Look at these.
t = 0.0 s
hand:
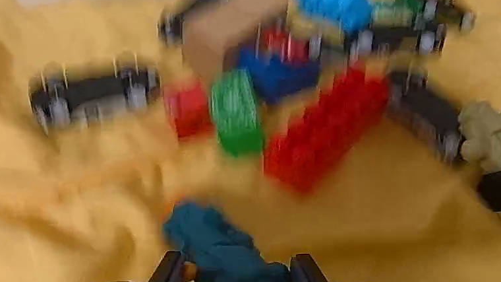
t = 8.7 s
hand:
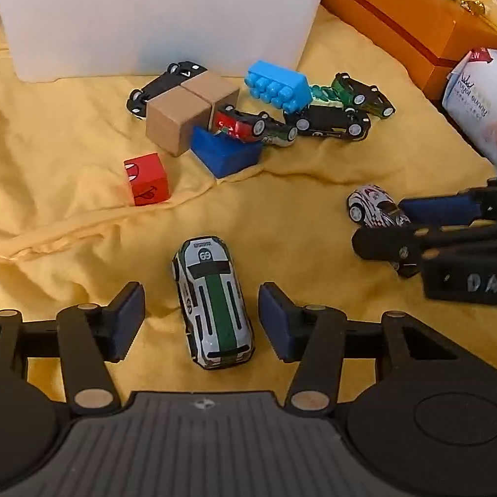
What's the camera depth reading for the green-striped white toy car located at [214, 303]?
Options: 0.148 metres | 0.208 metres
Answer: 0.148 metres
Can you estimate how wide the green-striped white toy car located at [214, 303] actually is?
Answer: 0.027 metres.
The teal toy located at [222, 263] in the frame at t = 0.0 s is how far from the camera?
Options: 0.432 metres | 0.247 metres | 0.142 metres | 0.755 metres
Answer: 0.142 metres
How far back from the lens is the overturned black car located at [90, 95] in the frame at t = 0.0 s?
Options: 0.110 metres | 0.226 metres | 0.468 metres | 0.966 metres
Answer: 0.226 metres
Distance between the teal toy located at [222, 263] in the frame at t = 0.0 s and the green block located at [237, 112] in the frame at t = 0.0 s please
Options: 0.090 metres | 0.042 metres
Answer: 0.090 metres
